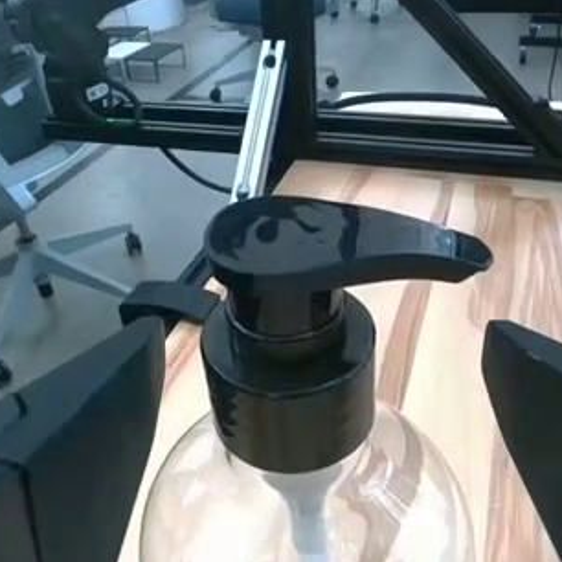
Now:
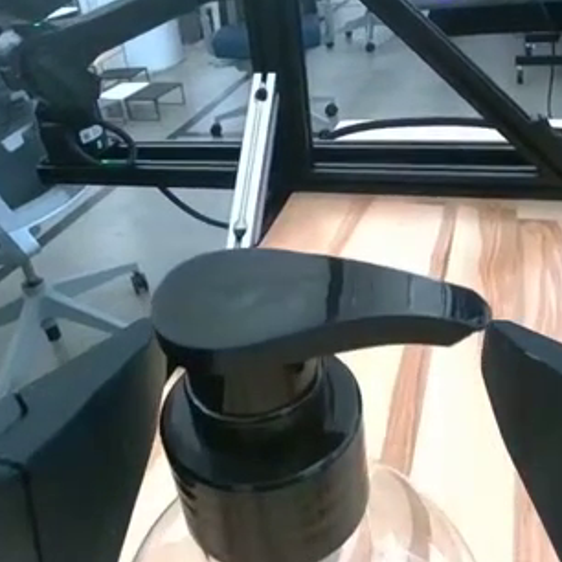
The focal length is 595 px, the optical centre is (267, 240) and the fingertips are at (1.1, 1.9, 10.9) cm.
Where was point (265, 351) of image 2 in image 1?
[296, 280]
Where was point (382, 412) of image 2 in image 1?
[381, 357]
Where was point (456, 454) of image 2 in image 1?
[441, 394]
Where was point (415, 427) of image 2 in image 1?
[407, 373]
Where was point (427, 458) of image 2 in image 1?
[415, 401]
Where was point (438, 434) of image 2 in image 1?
[426, 379]
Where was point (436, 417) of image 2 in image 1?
[425, 368]
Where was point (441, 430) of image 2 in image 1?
[429, 376]
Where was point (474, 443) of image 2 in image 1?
[458, 385]
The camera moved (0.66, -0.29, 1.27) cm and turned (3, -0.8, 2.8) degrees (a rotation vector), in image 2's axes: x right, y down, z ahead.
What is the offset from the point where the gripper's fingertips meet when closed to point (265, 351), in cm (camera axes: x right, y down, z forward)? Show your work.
Same point in image 1: (296, 280)
Lens distortion: small
With the camera's turn undone = (296, 280) rotated by (-3, 0.8, -2.8) degrees = (307, 310)
Disparity in x = 307 − 265 = 42 px
Pixels from centre = 307 − 267 = 40 px
Depth = (focal length × move right − pixels from centre × move ahead) / disparity = (595 × 0.66 − 40 × 1.27) / 42 = (392.7 − 50.8) / 42 = 341.9 / 42 = 8.1 cm
Right of the camera = (x − centre x) × depth / focal length = (265 − 267) × 8.1 / 595 = 0.0 cm
Down from the camera = (y − centre y) × depth / focal length = (351 − 240) × 8.1 / 595 = 1.5 cm
From the fingertips = (right, down, depth) − fingertips = (0.0, 1.5, 8.1) − (1.1, 1.9, 10.9) = (-1.1, -0.4, -2.8) cm
Between the fingers? maybe
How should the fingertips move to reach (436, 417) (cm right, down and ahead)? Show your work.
Same point in image 1: (425, 368)
Lens distortion: small, but the point shifts too little to triangulate reliably
Depth ≈ 28.8 cm
Right of the camera = (x − centre x) × depth / focal length = (436 − 267) × 28.8 / 595 = 8.2 cm
Down from the camera = (y − centre y) × depth / focal length = (417 − 240) × 28.8 / 595 = 8.6 cm
From the fingertips = (right, down, depth) − fingertips = (8.2, 8.6, 28.8) − (1.1, 1.9, 10.9) = (7.1, 6.7, 17.9) cm
Between the fingers? no
